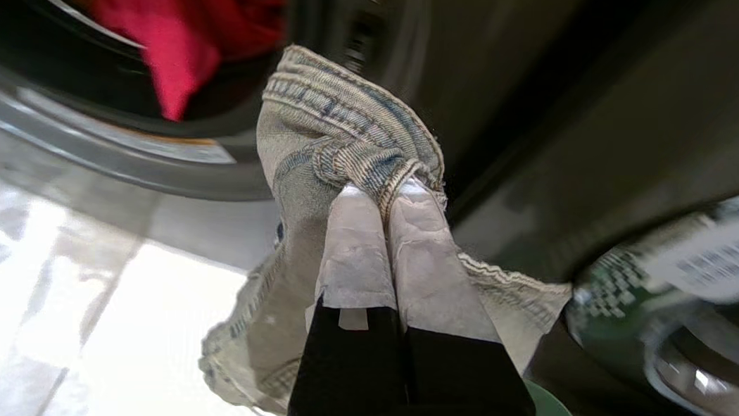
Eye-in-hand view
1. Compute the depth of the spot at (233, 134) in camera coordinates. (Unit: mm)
About 427 millimeters
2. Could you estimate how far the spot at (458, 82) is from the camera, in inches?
About 11 inches
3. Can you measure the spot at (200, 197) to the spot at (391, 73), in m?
About 0.30 meters
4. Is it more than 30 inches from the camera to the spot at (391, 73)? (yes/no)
No
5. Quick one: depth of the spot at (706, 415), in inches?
About 20 inches
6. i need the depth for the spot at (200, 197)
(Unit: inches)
About 20 inches
